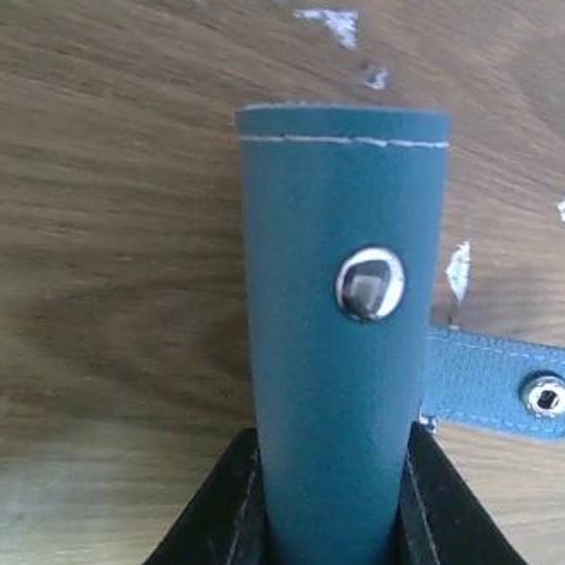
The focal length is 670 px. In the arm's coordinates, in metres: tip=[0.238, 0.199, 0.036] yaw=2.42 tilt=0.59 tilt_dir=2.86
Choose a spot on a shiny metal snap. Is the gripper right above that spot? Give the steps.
Shiny metal snap: at (370, 279)
Going straight down, the gripper lands at: (241, 385)
Gap right in the image ≈ -0.011 m, ignoring height (the point only appears right of the landing spot because of the viewpoint)
Gap up in the image ≈ 0.037 m
Image right, in the arm's axes = (cos(yaw), sin(yaw)) = (cos(2.42), sin(2.42)) = (-0.751, 0.661)
Image up, in the arm's axes = (-sin(yaw), cos(yaw)) = (-0.661, -0.751)
Move = gap right · image right + gap up · image up = -0.011 · (-0.751, 0.661) + 0.037 · (-0.661, -0.751) = (-0.016, -0.035) m
Goal = tip + move = (0.238, 0.199) + (-0.016, -0.035) = (0.222, 0.164) m
Distance to move = √((-0.016)² + (-0.035)²) = 0.038 m
Lined up (within 0.02 m)? 0.038 ≥ 0.02, so no
